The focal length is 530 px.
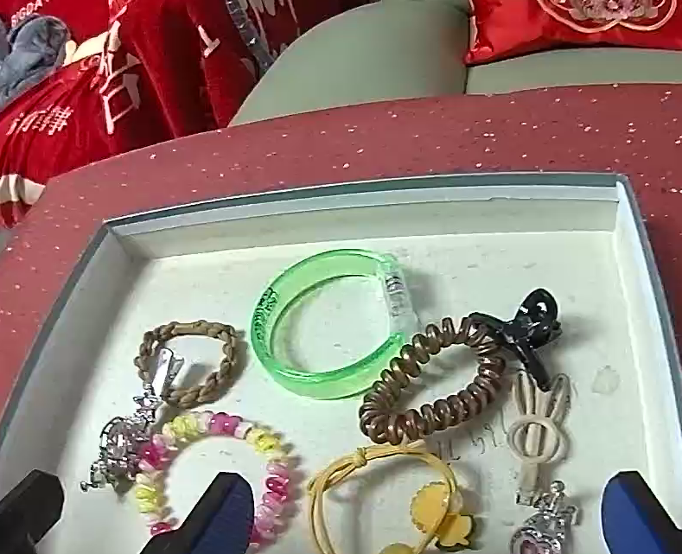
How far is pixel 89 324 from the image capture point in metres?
0.284

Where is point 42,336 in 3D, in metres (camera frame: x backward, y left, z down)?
(-0.255, 0.163, 0.027)

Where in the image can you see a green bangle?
[320, 387]

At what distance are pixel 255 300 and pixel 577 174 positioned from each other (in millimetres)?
167

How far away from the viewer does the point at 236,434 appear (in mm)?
211

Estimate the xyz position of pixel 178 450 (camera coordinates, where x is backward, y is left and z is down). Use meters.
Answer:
(-0.218, 0.073, 0.074)

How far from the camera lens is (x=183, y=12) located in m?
0.650

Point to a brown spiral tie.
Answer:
[405,423]

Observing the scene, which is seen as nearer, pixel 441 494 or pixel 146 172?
pixel 441 494

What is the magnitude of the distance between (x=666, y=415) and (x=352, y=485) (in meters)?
0.116

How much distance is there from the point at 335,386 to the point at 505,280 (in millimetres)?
92

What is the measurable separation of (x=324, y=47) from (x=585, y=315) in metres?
0.535

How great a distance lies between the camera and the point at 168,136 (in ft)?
2.534

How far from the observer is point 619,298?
0.689 feet

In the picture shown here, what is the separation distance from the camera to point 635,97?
1.041 feet

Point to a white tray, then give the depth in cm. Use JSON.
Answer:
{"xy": [668, 355], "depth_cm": 15.4}

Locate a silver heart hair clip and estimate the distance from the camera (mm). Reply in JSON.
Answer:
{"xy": [126, 440], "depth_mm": 218}

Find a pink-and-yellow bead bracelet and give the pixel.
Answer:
[276, 484]

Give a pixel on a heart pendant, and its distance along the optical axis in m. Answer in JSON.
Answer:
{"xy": [534, 549], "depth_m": 0.151}

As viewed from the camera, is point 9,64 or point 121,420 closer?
point 121,420

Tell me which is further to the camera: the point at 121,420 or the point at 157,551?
the point at 121,420

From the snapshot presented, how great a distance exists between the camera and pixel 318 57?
61.2 centimetres

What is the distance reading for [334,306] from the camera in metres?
0.249
